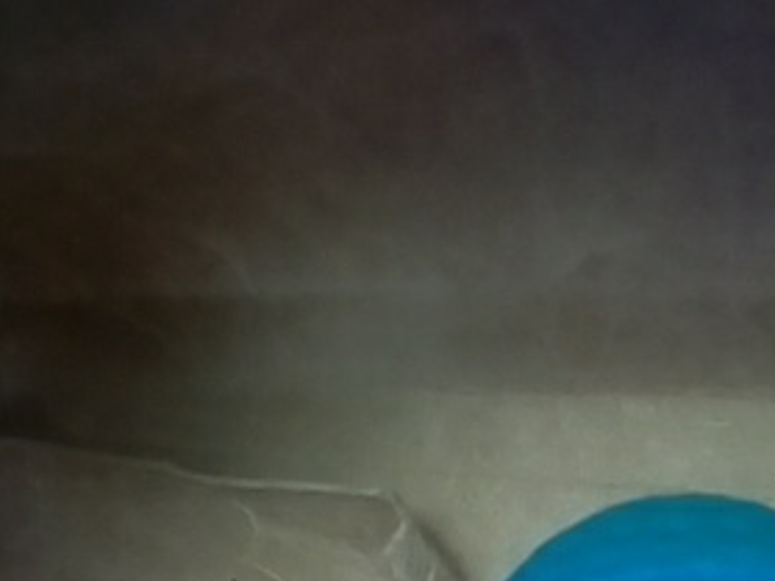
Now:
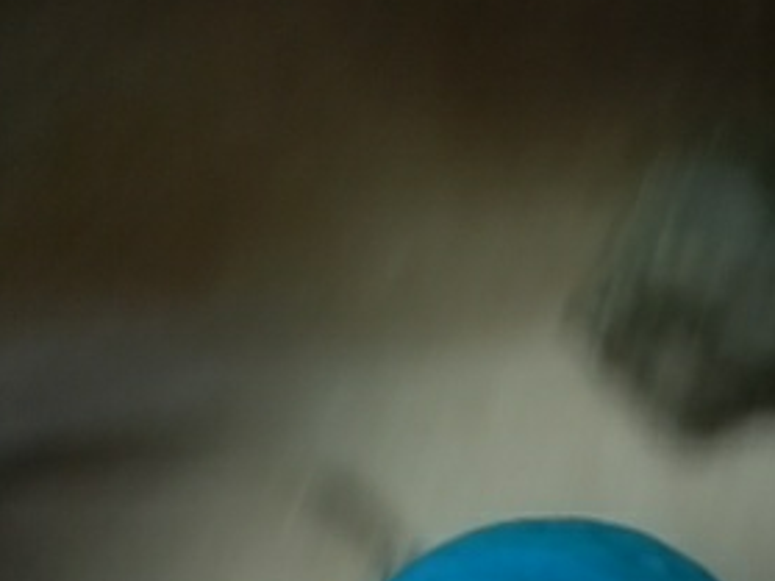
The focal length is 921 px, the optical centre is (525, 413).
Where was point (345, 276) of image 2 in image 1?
[489, 262]
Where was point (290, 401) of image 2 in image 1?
[375, 406]
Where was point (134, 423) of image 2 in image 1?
[168, 396]
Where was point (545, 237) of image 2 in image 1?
[754, 263]
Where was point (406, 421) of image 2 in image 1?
[519, 459]
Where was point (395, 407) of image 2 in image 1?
[508, 439]
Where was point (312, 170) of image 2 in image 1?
[499, 113]
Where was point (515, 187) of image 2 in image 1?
[739, 191]
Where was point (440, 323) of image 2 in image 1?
[590, 346]
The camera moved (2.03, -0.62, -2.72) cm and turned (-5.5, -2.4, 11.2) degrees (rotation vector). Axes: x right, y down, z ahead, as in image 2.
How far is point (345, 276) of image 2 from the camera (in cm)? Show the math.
In image 1: (489, 262)
Lens distortion: small
With the camera's turn undone = (489, 262) rotated by (5.5, 2.4, -11.2) degrees = (489, 177)
Disparity in x = 489 - 345 = 144 px
Pixels from centre = 489 - 525 = -36 px
Depth = (focal length * move right - pixels from centre * move ahead) / disparity = (921 * 2.03 - (-36) * (-2.72)) / 144 = (1869.63 - 97.92) / 144 = 1771.71 / 144 = 12.3 cm
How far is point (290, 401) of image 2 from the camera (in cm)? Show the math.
In image 1: (375, 406)
Lens distortion: small
With the camera's turn undone = (375, 406) rotated by (5.5, 2.4, -11.2) degrees = (407, 344)
Disparity in x = 407 - 290 = 117 px
Pixels from centre = 407 - 525 = -118 px
Depth = (focal length * move right - pixels from centre * move ahead) / disparity = (921 * 2.03 - (-118) * (-2.72)) / 117 = (1869.63 - 320.96) / 117 = 1548.67 / 117 = 13.2 cm
